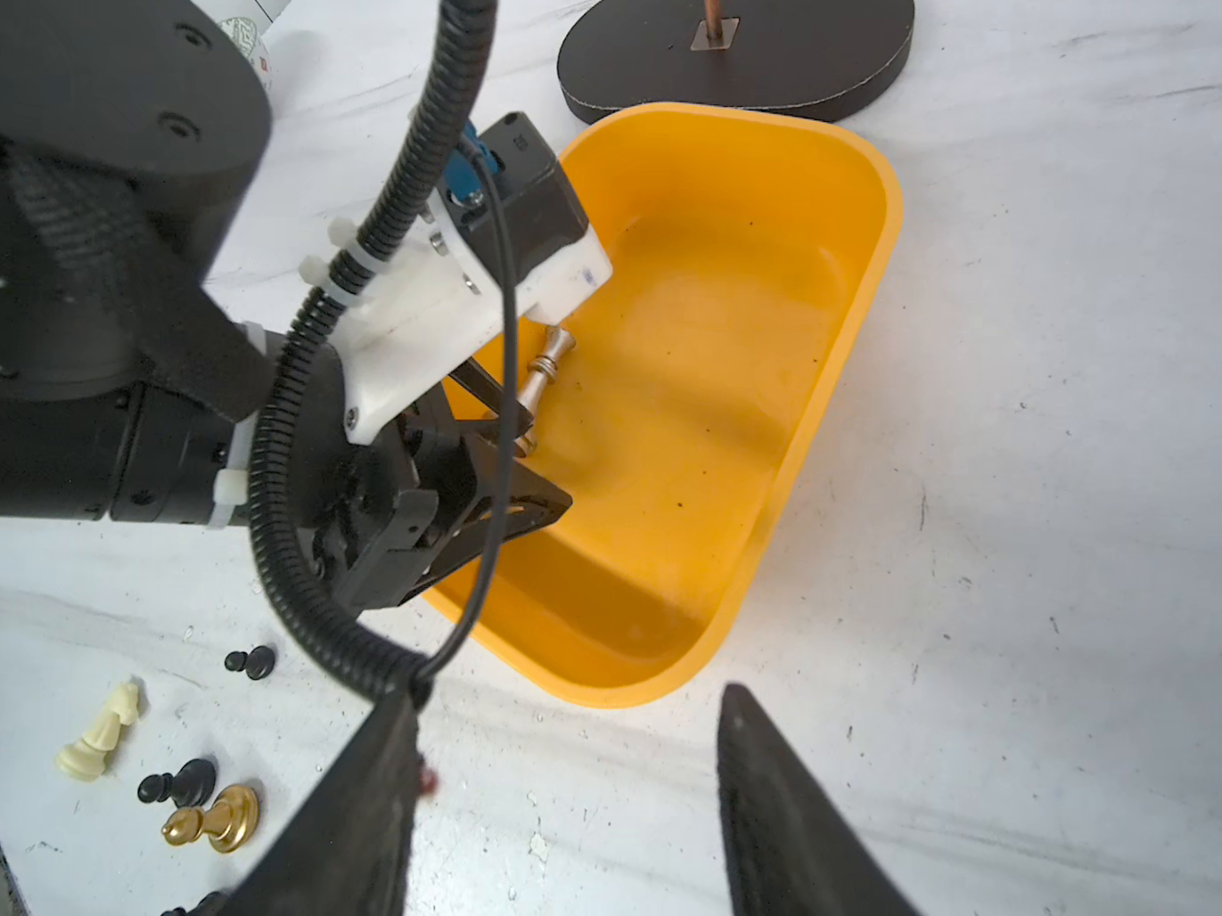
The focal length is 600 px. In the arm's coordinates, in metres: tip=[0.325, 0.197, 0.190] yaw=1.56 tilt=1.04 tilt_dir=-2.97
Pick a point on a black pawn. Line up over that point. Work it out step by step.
Black pawn: pixel (194, 780)
Going straight down, the gripper lands at: (694, 756)
Offset right in the image ≈ -0.244 m
Offset up in the image ≈ -0.010 m
Image right, in the arm's axes = (cos(yaw), sin(yaw)) = (cos(1.56), sin(1.56)) = (0.011, 1.000)
Image up, in the arm's axes = (-sin(yaw), cos(yaw)) = (-1.000, 0.011)
Move = offset right * image right + offset up * image up = -0.244 * (0.011, 1.000) + (-0.010) * (-1.000, 0.011) = (0.007, -0.244) m
New position = tip + move = (0.325, 0.197) + (0.007, -0.244) = (0.332, -0.047) m
Distance to move = sqrt(0.007^2 + (-0.244)^2) = 0.244 m
Already lined up (within 0.02 m)? 0.244 >= 0.02, so no
